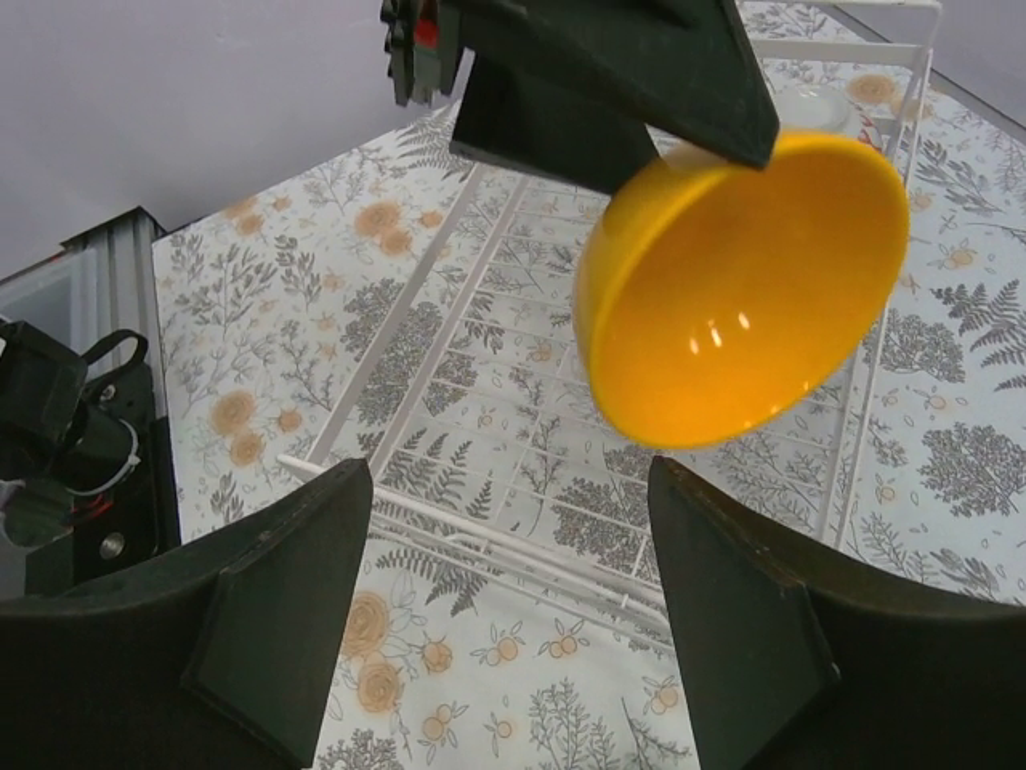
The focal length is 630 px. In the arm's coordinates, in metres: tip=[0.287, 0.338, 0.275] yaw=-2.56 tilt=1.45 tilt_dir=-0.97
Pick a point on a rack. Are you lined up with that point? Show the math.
Rack: at (497, 392)
Spot straight below the gripper: (603, 662)
Gap right in the picture ≈ -0.062 m
Gap up in the picture ≈ 0.187 m
Picture right, in the arm's axes = (cos(yaw), sin(yaw)) = (cos(-2.56), sin(-2.56)) = (-0.836, -0.549)
Picture up, in the arm's axes = (-sin(yaw), cos(yaw)) = (0.549, -0.836)
Move = gap right × picture right + gap up × picture up = -0.062 × (-0.836, -0.549) + 0.187 × (0.549, -0.836) = (0.154, -0.122) m
New position = tip + move = (0.287, 0.338) + (0.154, -0.122) = (0.441, 0.216) m
Length of the move = √(0.154² + (-0.122)²) = 0.196 m
Lined up (within 0.02 m)? 0.196 ≥ 0.02, so no
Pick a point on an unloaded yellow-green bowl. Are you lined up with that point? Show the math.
Unloaded yellow-green bowl: at (731, 281)
Spot straight below the gripper: (603, 662)
Gap right in the picture ≈ 0.073 m
Gap up in the picture ≈ 0.096 m
Picture right, in the arm's axes = (cos(yaw), sin(yaw)) = (cos(-2.56), sin(-2.56)) = (-0.836, -0.549)
Picture up, in the arm's axes = (-sin(yaw), cos(yaw)) = (0.549, -0.836)
Move = gap right × picture right + gap up × picture up = 0.073 × (-0.836, -0.549) + 0.096 × (0.549, -0.836) = (-0.008, -0.120) m
New position = tip + move = (0.287, 0.338) + (-0.008, -0.120) = (0.279, 0.218) m
Length of the move = √((-0.008)² + (-0.120)²) = 0.120 m
Lined up (within 0.02 m)? 0.120 ≥ 0.02, so no
